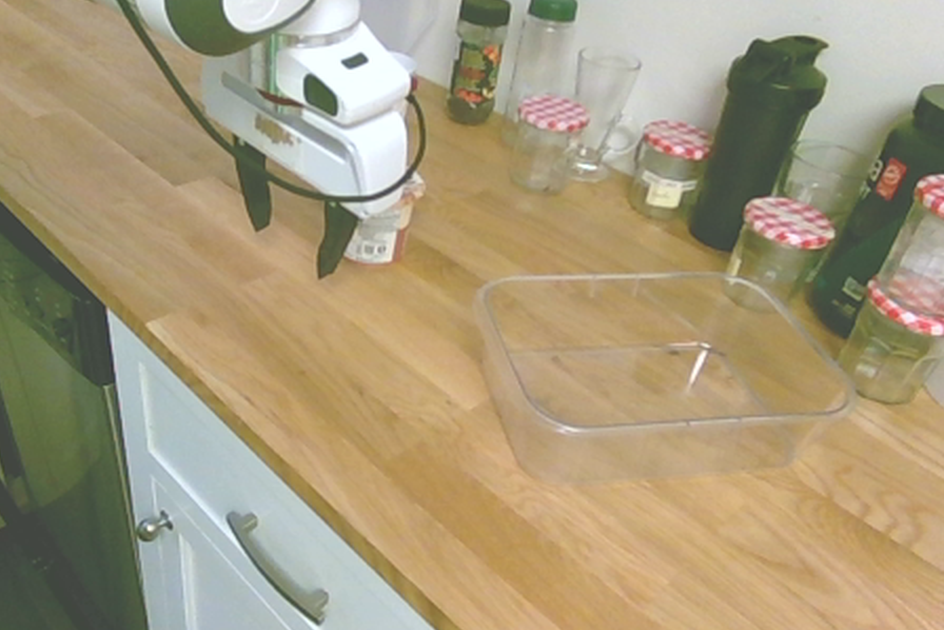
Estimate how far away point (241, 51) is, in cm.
48.3
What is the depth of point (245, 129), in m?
0.656
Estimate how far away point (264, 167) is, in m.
0.696
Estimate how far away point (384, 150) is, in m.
0.571
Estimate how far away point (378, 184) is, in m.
0.580
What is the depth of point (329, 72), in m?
0.545
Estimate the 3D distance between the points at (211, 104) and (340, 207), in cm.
14.6
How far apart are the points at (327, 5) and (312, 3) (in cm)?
4.1
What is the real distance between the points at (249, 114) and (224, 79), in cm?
3.6
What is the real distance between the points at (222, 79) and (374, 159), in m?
0.166
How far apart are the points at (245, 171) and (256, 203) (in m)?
0.029
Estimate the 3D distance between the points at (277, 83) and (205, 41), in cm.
10.5
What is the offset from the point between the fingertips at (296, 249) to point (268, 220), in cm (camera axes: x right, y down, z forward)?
-2.6, -2.8, 1.5
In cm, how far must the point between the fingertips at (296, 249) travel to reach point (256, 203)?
5.3
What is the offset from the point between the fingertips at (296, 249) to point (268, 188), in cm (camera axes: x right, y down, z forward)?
-2.3, -5.2, -0.9
